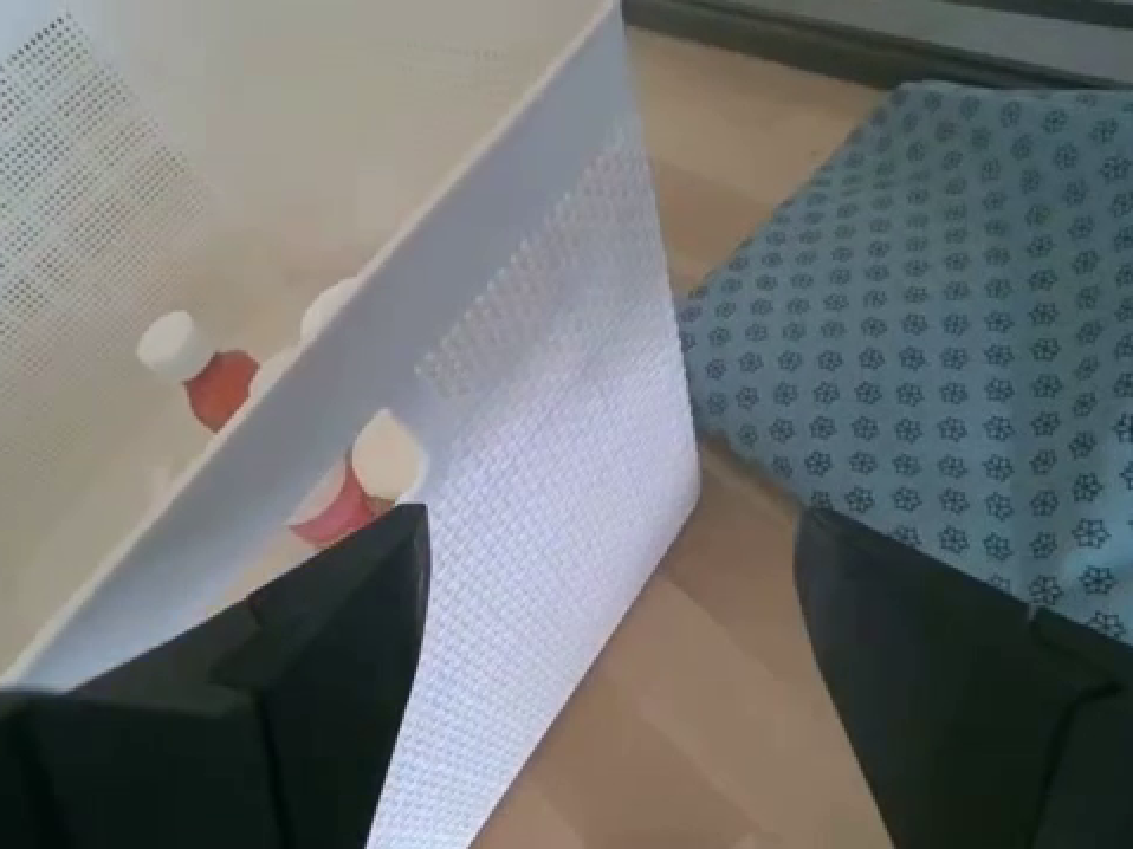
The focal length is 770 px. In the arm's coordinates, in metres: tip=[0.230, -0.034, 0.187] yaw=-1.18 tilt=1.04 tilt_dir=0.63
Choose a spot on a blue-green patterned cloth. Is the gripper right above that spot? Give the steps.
Blue-green patterned cloth: pixel (996, 329)
Spot straight below the gripper: (803, 804)
Error right in the image ≈ 0.105 m
Error up in the image ≈ 0.152 m
Image right, in the arm's axes = (cos(yaw), sin(yaw)) = (cos(-1.18), sin(-1.18)) = (0.381, -0.925)
Image up, in the arm's axes = (-sin(yaw), cos(yaw)) = (0.925, 0.381)
Move = error right × image right + error up × image up = 0.105 × (0.381, -0.925) + 0.152 × (0.925, 0.381) = (0.181, -0.039) m
Target = tip + move = (0.230, -0.034) + (0.181, -0.039) = (0.411, -0.073) m
Distance to move = √(0.181² + (-0.039)²) = 0.185 m
Lined up (within 0.02 m)? 0.185 ≥ 0.02, so no
